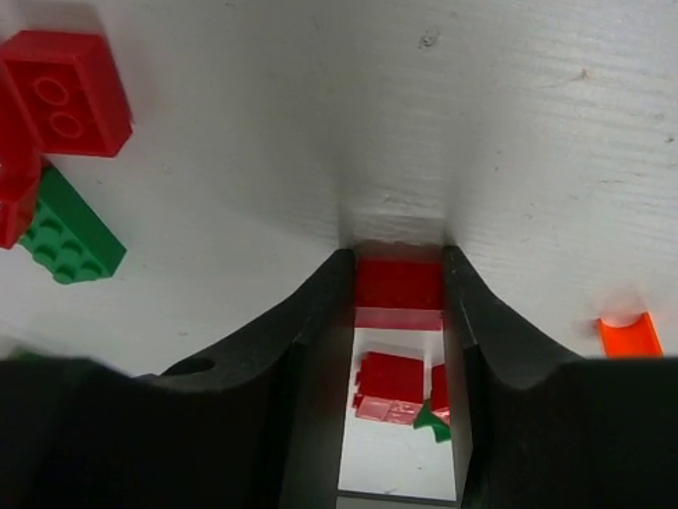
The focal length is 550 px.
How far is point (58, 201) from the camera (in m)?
0.133
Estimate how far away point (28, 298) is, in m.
0.167
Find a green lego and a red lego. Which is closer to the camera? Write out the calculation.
Green lego: pixel (67, 238), depth ≈ 13.7 cm
Red lego: pixel (64, 76), depth ≈ 10.7 cm
Depths: 10.7 < 13.7
Closer: red lego
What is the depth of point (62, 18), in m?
0.106
